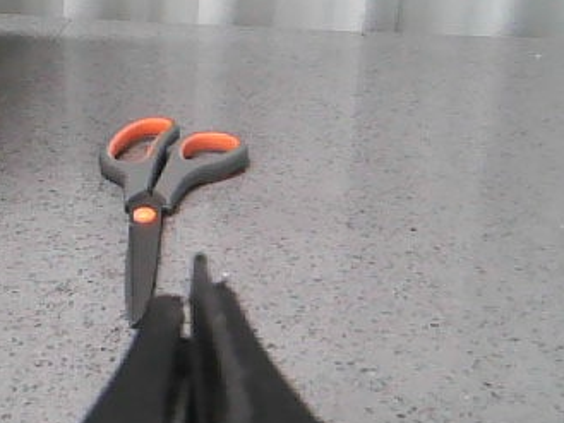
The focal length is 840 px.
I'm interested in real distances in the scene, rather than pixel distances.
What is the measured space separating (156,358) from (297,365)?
0.693ft

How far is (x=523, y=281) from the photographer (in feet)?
1.217

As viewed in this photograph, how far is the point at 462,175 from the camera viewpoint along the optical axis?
47.5 cm

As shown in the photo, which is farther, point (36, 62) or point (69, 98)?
point (36, 62)

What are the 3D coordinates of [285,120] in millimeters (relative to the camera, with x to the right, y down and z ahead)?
(2, -58, 537)

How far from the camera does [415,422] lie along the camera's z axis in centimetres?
28.1

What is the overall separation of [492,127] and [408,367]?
28.6 cm

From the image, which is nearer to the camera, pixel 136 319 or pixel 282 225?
pixel 136 319

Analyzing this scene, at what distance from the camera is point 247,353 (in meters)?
0.095

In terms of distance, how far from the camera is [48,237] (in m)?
0.366

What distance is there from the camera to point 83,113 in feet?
1.703

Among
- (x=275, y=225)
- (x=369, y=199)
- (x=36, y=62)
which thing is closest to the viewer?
(x=275, y=225)

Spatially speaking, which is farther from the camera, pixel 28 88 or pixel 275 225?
pixel 28 88

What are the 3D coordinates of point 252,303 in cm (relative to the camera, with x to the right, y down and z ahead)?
(-1.2, 3.6, 33.4)

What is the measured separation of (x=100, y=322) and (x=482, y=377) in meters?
0.135

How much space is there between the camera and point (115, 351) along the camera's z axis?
0.297 metres

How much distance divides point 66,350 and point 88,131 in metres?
0.223

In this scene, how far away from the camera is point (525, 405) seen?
0.296 meters

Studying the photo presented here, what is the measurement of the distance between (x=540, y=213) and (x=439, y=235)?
64mm

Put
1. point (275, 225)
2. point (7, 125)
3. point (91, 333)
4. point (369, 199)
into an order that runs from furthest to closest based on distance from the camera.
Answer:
point (7, 125)
point (369, 199)
point (275, 225)
point (91, 333)

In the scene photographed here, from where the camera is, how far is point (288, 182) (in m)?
0.445

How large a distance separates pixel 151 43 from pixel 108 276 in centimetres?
39.1

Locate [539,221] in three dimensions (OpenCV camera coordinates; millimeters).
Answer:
(122, 4, 429)
